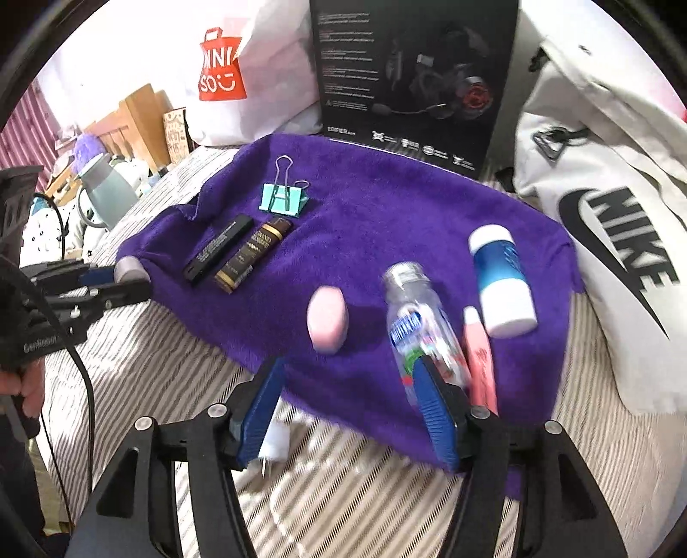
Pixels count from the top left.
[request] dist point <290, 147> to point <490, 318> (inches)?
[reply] Around 10.0 inches, point to point.
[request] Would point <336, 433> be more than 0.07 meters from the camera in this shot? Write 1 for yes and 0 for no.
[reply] 1
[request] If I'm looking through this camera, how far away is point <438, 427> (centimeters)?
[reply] Close to 7.9 centimeters.
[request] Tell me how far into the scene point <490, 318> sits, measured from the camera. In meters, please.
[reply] 0.148 meters from the camera.
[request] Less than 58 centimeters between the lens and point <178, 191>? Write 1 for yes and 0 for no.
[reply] 1
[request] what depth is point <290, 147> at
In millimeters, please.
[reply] Point <290, 147> sits about 254 millimeters away.
